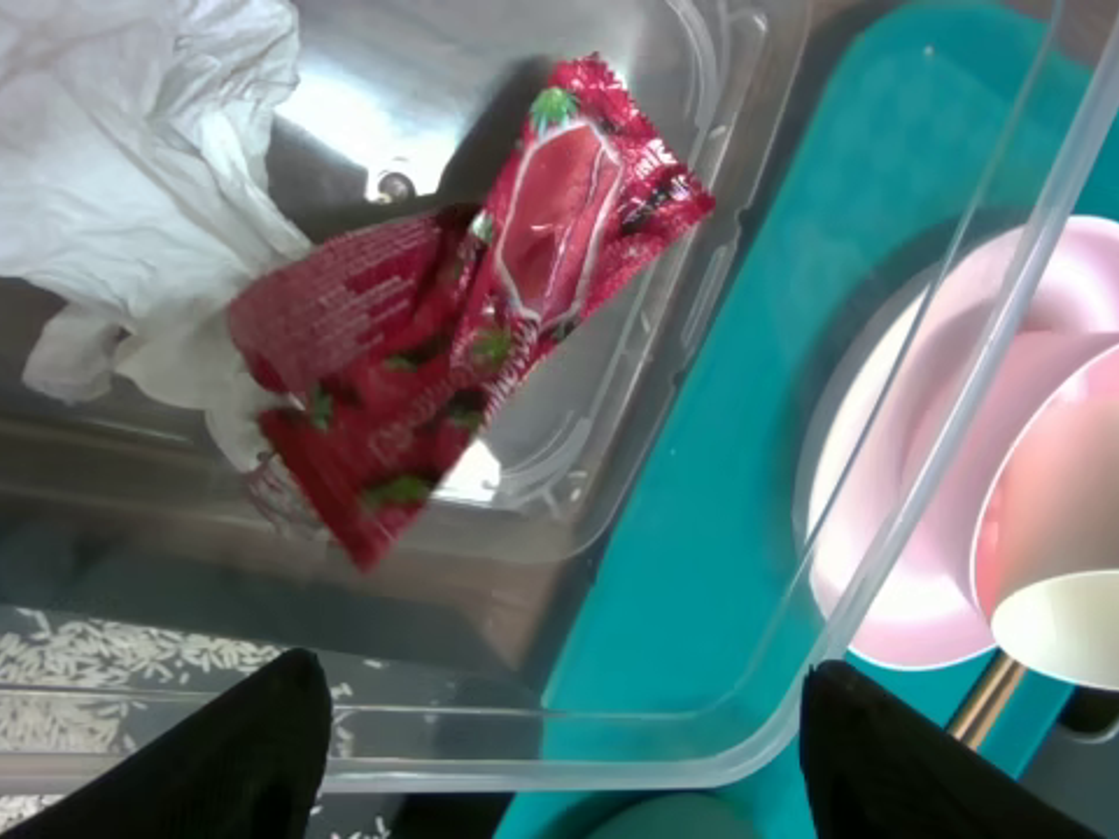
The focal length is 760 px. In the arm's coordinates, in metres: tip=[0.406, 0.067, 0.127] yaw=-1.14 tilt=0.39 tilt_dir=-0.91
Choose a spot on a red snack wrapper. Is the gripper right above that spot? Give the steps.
Red snack wrapper: at (397, 329)
Spot straight below the gripper: (444, 483)
Offset right in the picture: about -0.004 m
Offset up in the picture: about 0.026 m
Picture right, in the arm's axes = (cos(yaw), sin(yaw)) = (cos(-1.14), sin(-1.14)) = (0.418, -0.909)
Picture up, in the arm's axes = (-sin(yaw), cos(yaw)) = (0.909, 0.418)
Move = offset right * picture right + offset up * picture up = -0.004 * (0.418, -0.909) + 0.026 * (0.909, 0.418) = (0.022, 0.015) m
New position = tip + move = (0.406, 0.067) + (0.022, 0.015) = (0.428, 0.082) m
Length of the move = sqrt(0.022^2 + 0.015^2) = 0.027 m
Lined up (within 0.02 m)? 0.027 >= 0.02, so no
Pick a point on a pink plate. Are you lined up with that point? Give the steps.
Pink plate: at (1108, 292)
Spot straight below the gripper: (444, 483)
Offset right in the picture: about 0.275 m
Offset up in the picture: about 0.009 m
Picture right, in the arm's axes = (cos(yaw), sin(yaw)) = (cos(-1.14), sin(-1.14)) = (0.418, -0.909)
Picture up, in the arm's axes = (-sin(yaw), cos(yaw)) = (0.909, 0.418)
Move = offset right * picture right + offset up * picture up = 0.275 * (0.418, -0.909) + 0.009 * (0.909, 0.418) = (0.123, -0.246) m
New position = tip + move = (0.406, 0.067) + (0.123, -0.246) = (0.529, -0.179) m
Length of the move = sqrt(0.123^2 + (-0.246)^2) = 0.275 m
Lined up (within 0.02 m)? 0.275 >= 0.02, so no
